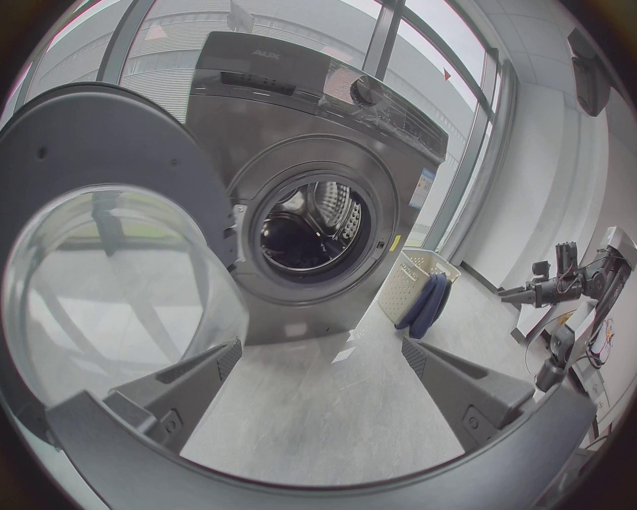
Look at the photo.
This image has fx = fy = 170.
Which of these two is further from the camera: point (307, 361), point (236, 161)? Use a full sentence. In this photo, of point (307, 361) and point (236, 161), the more distant one is point (307, 361).
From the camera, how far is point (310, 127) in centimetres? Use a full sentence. Point (310, 127) lies at roughly 26.0 centimetres from the camera.
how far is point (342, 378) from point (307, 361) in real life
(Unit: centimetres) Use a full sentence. Taking depth into account, point (307, 361) and point (342, 378) are 15.0 centimetres apart.
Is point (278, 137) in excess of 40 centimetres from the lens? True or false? false
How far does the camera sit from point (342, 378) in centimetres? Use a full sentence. From where the picture was taken, point (342, 378) is about 56.3 centimetres away.
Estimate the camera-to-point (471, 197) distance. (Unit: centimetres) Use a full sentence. Point (471, 197) appears at a camera distance of 147.5 centimetres.
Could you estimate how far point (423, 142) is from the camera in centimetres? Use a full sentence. The camera is separated from point (423, 142) by 32.8 centimetres.
